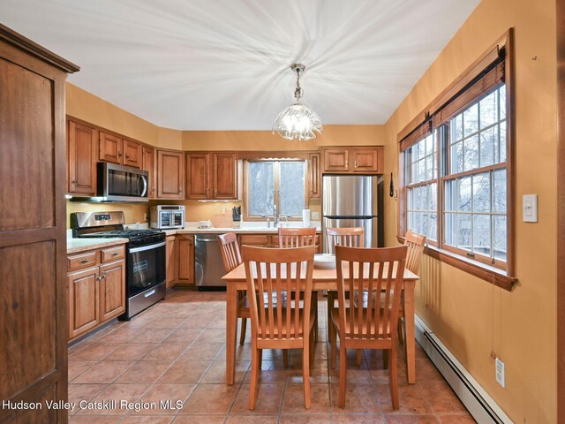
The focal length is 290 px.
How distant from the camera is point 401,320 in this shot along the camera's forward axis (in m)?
2.34

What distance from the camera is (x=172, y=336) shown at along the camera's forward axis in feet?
9.16

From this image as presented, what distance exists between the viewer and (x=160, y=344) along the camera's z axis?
8.65 feet

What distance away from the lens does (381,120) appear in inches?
160

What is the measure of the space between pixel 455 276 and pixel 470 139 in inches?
38.0

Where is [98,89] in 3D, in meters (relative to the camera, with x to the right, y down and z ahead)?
(-1.95, -1.30, 3.04)

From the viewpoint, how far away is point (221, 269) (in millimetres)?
4184

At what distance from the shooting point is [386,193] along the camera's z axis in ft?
13.3

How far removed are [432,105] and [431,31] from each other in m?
0.58

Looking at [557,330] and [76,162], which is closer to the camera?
[557,330]

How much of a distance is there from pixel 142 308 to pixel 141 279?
353 millimetres

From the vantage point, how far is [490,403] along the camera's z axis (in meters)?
1.55

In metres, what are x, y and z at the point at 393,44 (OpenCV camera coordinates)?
(0.84, -1.26, 2.16)

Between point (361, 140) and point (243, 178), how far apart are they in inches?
77.3

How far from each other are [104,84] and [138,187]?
4.32ft

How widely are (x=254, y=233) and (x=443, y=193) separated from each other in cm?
256

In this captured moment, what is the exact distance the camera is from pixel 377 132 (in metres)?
4.27

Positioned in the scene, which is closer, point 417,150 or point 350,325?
point 350,325

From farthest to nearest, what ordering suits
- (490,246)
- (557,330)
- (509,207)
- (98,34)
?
(98,34) > (490,246) > (509,207) > (557,330)

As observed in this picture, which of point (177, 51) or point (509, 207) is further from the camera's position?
point (177, 51)

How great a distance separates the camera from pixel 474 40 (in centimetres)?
178

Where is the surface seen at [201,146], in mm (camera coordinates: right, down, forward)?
(-1296, -1055, 4594)

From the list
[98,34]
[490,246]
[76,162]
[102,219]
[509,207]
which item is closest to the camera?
[509,207]
